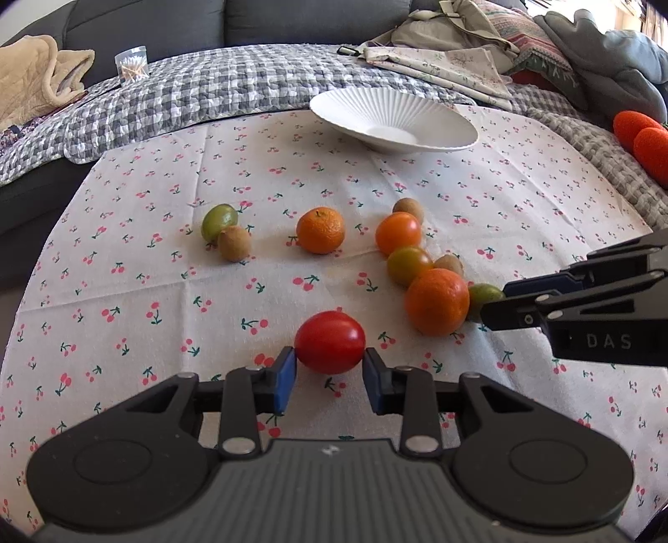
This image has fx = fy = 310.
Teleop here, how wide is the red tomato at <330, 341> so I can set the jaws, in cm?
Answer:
Around 3.3cm
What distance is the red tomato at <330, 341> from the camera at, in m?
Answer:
Around 0.139m
